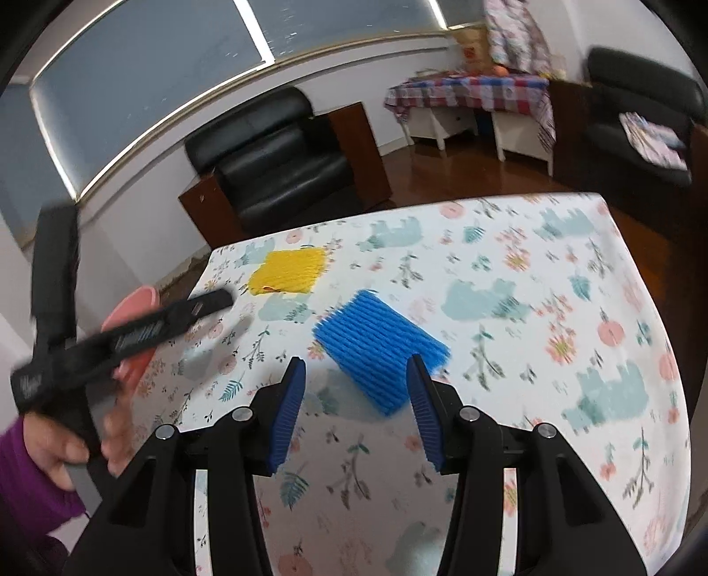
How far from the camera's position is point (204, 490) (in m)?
0.137

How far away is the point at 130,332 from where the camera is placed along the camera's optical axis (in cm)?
10.1

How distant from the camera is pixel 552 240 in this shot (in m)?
0.190

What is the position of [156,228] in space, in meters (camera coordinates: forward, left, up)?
(1.481, 1.374, 0.441)

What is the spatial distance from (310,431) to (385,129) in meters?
2.214

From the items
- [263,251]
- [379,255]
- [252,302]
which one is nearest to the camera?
[379,255]

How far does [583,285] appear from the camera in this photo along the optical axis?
151 millimetres

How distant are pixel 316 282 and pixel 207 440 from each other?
20.0 cm

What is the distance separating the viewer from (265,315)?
25.3 cm

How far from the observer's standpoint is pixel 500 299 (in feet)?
0.575

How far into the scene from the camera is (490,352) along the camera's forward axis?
15.2 cm

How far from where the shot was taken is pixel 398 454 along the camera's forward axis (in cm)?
12.9

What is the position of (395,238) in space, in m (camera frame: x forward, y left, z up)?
(0.261, -0.039, 0.053)

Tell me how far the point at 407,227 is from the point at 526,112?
132.6cm

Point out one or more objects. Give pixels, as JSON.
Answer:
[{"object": "yellow foam net", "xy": [289, 271]}, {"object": "blue foam net", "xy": [376, 341]}]

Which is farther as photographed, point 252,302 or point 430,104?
point 430,104

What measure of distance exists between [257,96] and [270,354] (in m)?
1.773

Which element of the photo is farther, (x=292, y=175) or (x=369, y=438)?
(x=292, y=175)
